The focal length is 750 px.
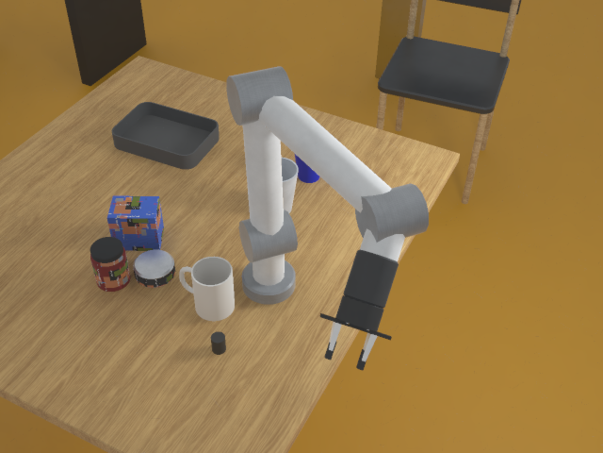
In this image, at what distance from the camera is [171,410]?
1347mm

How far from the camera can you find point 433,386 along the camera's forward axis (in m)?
2.379

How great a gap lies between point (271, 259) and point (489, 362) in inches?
48.97

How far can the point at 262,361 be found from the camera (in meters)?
1.428

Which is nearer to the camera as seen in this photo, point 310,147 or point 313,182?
point 310,147

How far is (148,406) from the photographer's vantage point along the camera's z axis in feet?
4.436

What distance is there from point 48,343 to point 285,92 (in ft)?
2.201

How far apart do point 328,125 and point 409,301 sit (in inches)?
35.00

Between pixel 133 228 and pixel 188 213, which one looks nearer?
pixel 133 228

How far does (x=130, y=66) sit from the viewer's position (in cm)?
219.1

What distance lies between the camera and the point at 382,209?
1.182 meters

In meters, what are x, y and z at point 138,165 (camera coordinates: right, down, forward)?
(-0.401, -0.150, 1.856)

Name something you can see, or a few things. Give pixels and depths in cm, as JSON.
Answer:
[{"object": "cylinder", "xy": [218, 343], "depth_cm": 141.4}, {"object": "box", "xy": [137, 222], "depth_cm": 158.1}, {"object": "mug", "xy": [211, 296], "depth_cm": 144.9}, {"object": "can", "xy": [154, 268], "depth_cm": 155.3}]

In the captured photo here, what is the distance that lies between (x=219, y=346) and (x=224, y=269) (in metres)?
0.161

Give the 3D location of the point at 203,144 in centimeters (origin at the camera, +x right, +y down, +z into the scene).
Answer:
(-24.2, -20.2, 186.3)

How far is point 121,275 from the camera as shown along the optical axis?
1.525m

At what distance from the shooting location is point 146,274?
5.056 ft
